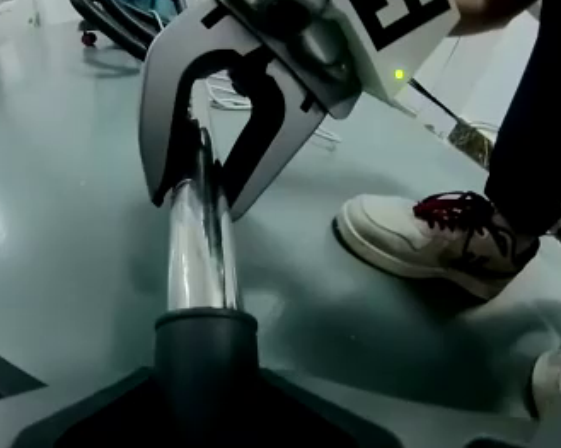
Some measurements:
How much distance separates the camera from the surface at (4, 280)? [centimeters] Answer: From the lens, the surface at (4, 280) is about 14.1 cm away.
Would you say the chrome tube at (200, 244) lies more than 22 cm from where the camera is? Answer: No
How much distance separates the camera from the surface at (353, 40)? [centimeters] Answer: From the viewpoint of this photo, the surface at (353, 40) is 12.3 cm away.
